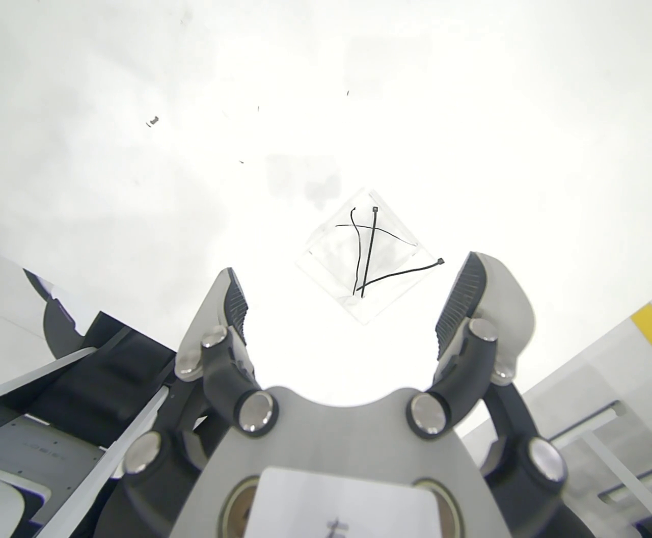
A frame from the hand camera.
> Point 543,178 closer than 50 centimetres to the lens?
Yep.
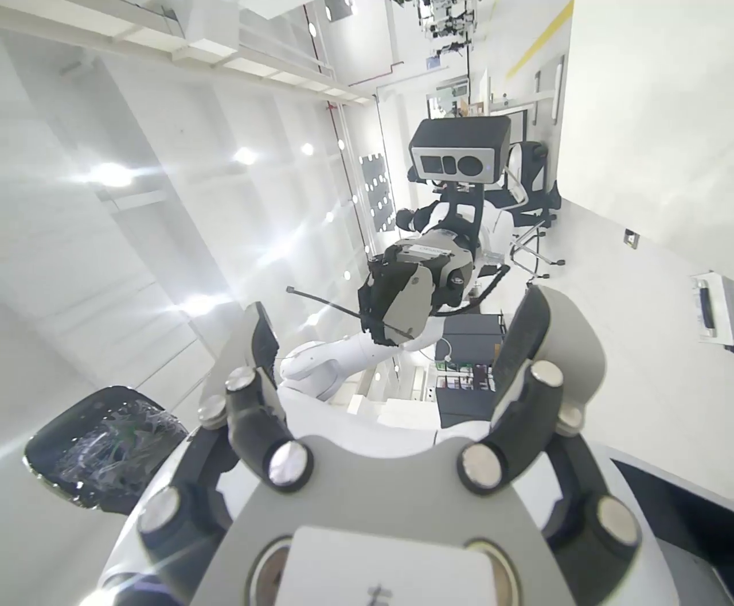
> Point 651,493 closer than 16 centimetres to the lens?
Nope.
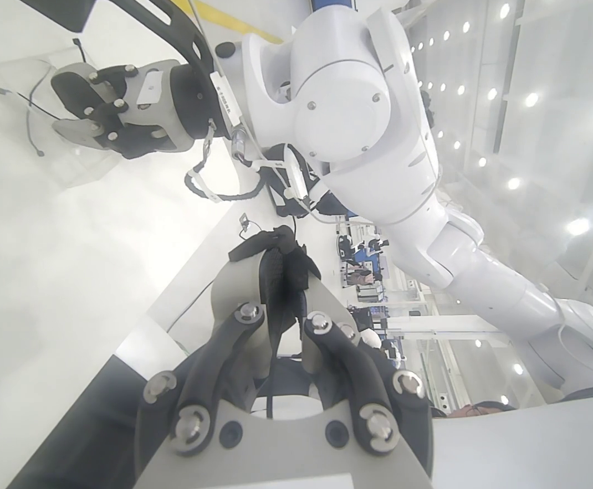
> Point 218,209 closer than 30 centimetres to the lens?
Nope.
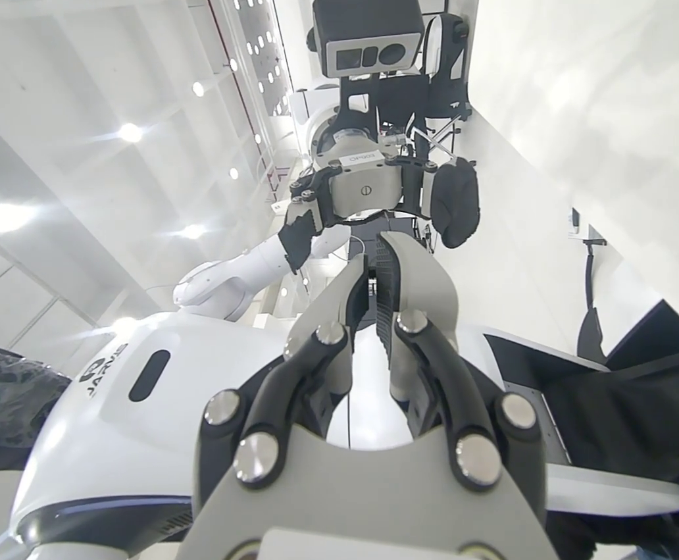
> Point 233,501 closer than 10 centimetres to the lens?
Yep.
